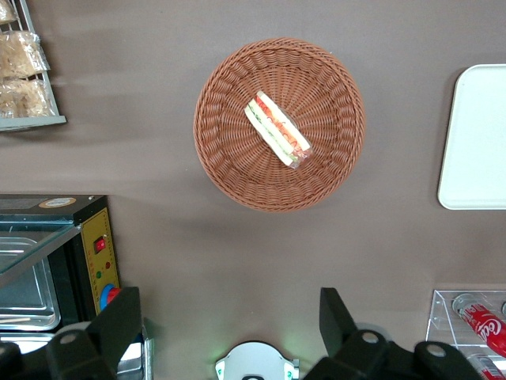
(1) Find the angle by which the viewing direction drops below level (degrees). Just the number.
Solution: 74
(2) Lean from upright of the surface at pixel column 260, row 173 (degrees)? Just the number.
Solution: 85
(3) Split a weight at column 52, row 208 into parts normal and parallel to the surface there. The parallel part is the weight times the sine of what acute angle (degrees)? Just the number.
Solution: 88
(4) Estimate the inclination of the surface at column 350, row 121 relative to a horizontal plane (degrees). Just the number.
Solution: 62
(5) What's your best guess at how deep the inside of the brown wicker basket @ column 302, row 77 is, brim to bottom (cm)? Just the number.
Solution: 4.2
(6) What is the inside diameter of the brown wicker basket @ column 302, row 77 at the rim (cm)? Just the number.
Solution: 27.5
